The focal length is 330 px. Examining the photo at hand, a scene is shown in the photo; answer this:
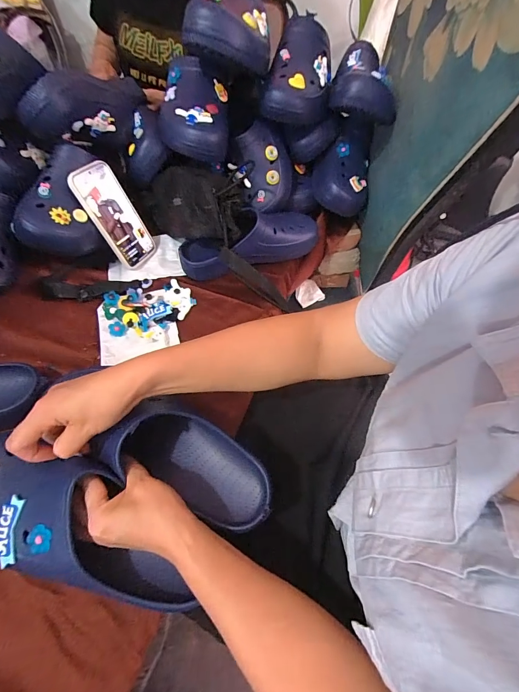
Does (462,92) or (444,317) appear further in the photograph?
(462,92)

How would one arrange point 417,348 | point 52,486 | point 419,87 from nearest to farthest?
point 417,348, point 52,486, point 419,87

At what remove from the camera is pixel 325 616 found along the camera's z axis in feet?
0.998

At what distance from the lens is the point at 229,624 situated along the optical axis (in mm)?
281

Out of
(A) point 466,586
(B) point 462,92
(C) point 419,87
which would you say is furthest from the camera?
(C) point 419,87

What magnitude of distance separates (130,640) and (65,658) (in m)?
0.058

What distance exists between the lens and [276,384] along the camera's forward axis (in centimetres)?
41.4

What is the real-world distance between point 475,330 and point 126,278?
1.802 feet

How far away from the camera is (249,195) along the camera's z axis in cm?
65.9

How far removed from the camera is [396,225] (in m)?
0.619

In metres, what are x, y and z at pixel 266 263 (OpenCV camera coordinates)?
(0.013, -0.156, 0.629)

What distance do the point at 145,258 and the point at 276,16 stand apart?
99.3cm

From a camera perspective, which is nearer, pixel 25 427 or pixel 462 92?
pixel 25 427

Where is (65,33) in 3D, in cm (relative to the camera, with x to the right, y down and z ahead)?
(-91.5, -147.6, 157.8)

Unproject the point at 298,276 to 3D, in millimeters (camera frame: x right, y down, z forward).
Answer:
(79, -142, 684)

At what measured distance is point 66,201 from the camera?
0.528 m

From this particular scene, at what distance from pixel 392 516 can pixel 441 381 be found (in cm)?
10.7

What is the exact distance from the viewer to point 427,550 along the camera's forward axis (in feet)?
0.710

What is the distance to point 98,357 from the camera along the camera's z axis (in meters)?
0.514

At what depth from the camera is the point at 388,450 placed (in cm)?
28.1

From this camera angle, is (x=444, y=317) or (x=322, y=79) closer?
(x=444, y=317)

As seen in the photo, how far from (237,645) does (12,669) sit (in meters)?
0.223

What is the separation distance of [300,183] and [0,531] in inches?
28.62
